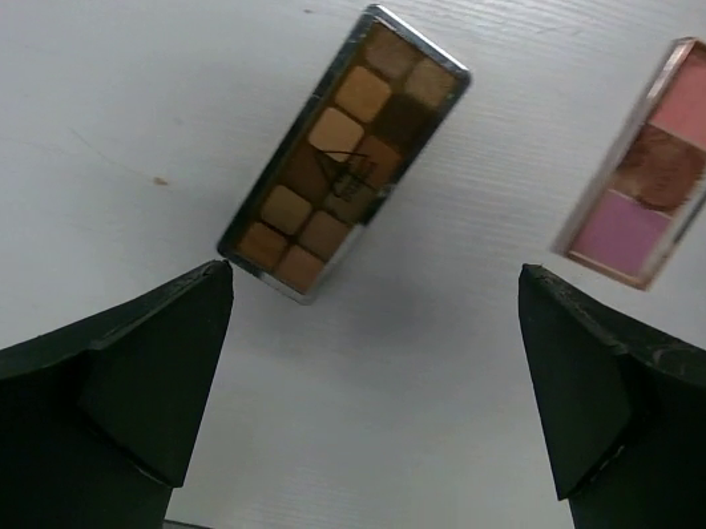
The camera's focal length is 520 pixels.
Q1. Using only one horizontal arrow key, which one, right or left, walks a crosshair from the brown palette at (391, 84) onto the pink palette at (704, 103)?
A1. Right.

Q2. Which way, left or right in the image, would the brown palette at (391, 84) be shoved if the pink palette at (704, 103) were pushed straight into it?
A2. Left.

